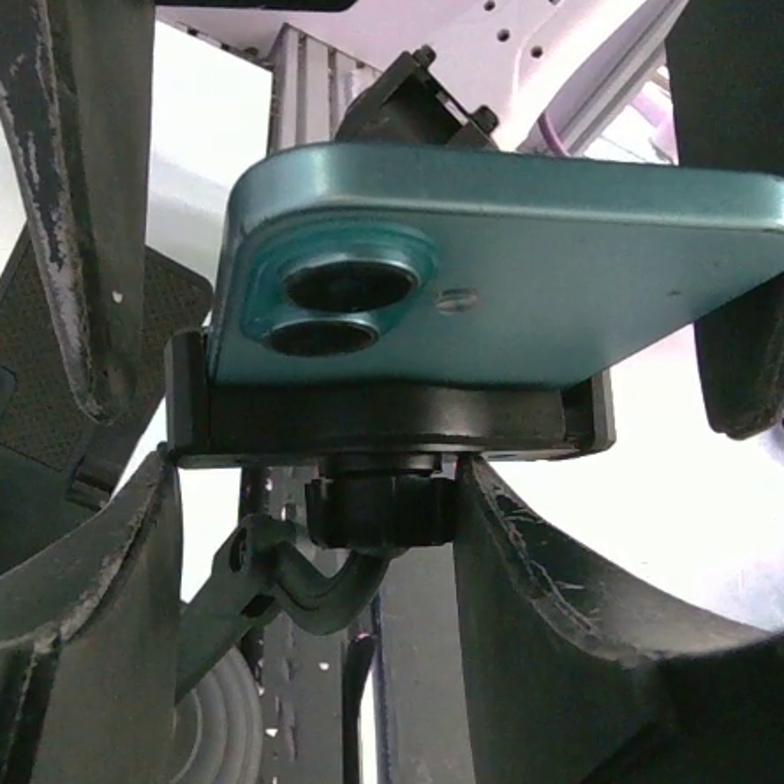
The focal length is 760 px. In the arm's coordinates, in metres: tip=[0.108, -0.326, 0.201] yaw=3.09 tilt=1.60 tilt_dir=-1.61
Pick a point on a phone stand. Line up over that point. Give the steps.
Phone stand: pixel (386, 421)
Where the gripper would land: (102, 736)
Error right in the image ≈ -0.006 m (measured in the arm's xy plane; from this camera angle, the point appears right of the landing spot)
Error up in the image ≈ -0.011 m (measured in the arm's xy plane; from this camera angle, the point appears above the landing spot)
Image right, in the arm's axes = (cos(yaw), sin(yaw)) = (cos(3.09), sin(3.09)) = (-0.999, 0.052)
Image up, in the arm's axes = (-sin(yaw), cos(yaw)) = (-0.052, -0.999)
Move = error right · image right + error up · image up = -0.006 · (-0.999, 0.052) + (-0.011) · (-0.052, -0.999) = (0.007, 0.011) m
Target = tip + move = (0.108, -0.326) + (0.007, 0.011) = (0.115, -0.315) m
Length of the move = √(0.007² + 0.011²) = 0.013 m
Lined up before the move (within 0.02 m)? 0.013 < 0.02, so yes
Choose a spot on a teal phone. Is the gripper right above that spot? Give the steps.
Teal phone: pixel (511, 265)
Where the gripper would land: (102, 736)
Error right in the image ≈ -0.011 m (measured in the arm's xy plane; from this camera angle, the point appears right of the landing spot)
Error up in the image ≈ -0.018 m (measured in the arm's xy plane; from this camera angle, the point appears above the landing spot)
Image right, in the arm's axes = (cos(yaw), sin(yaw)) = (cos(3.09), sin(3.09)) = (-0.999, 0.052)
Image up, in the arm's axes = (-sin(yaw), cos(yaw)) = (-0.052, -0.999)
Move = error right · image right + error up · image up = -0.011 · (-0.999, 0.052) + (-0.018) · (-0.052, -0.999) = (0.012, 0.017) m
Target = tip + move = (0.108, -0.326) + (0.012, 0.017) = (0.120, -0.309) m
Length of the move = √(0.012² + 0.017²) = 0.021 m
Lined up (within 0.02 m)? 0.021 ≥ 0.02, so no
